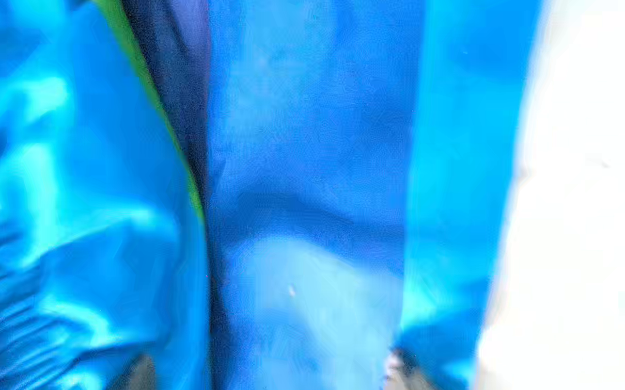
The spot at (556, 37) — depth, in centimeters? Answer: About 7.4 centimeters
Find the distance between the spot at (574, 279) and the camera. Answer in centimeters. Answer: About 8.3 centimeters
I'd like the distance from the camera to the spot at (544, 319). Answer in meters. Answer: About 0.087 meters
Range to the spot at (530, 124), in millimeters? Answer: About 79 millimeters
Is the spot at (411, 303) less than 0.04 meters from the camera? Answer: No
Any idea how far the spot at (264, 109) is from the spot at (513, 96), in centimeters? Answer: About 5.8 centimeters
